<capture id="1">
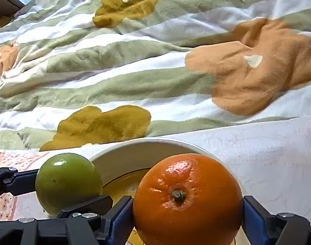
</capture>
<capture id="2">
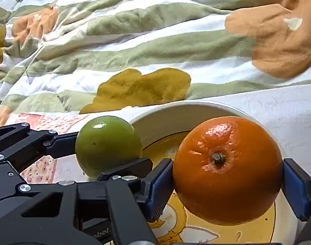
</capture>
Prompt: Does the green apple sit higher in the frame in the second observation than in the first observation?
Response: Yes

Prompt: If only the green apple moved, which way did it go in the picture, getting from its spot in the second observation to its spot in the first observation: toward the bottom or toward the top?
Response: Toward the bottom

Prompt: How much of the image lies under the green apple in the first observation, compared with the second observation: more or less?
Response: Less

